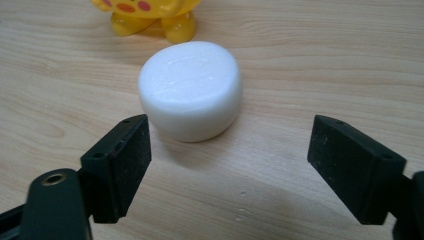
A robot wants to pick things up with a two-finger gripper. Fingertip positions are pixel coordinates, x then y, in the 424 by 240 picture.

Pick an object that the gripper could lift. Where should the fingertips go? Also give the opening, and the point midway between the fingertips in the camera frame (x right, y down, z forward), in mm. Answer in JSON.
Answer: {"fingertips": [[134, 118], [253, 88]], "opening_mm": 85, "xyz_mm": [-12, -12, 152]}

